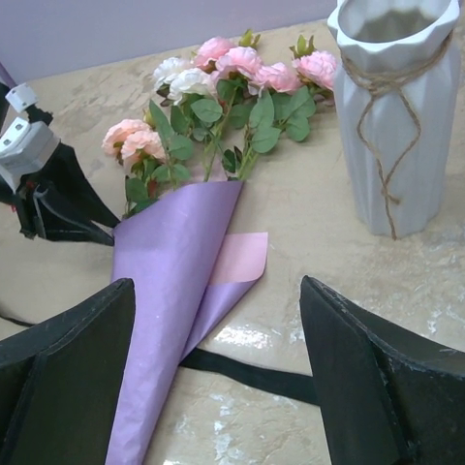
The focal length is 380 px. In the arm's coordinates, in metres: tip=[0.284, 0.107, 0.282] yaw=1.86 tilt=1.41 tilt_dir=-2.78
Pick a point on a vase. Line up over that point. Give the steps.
Vase: pixel (398, 73)
Spot straight below the gripper: (330, 383)
Offset right in the picture ≈ 0.094 m
Offset up in the picture ≈ 0.134 m
Picture right, in the arm's axes = (cos(yaw), sin(yaw)) = (cos(1.86), sin(1.86)) = (-0.285, 0.958)
Picture up, in the arm's axes = (-sin(yaw), cos(yaw)) = (-0.958, -0.285)
Move = offset right · picture right + offset up · picture up = 0.094 · (-0.285, 0.958) + 0.134 · (-0.958, -0.285) = (-0.155, 0.052) m
Goal = tip + move = (0.284, 0.107) + (-0.155, 0.052) = (0.129, 0.159) m
Length of the move = √((-0.155)² + 0.052²) = 0.163 m
Lined up before the move (within 0.02 m)? 0.163 ≥ 0.02, so no
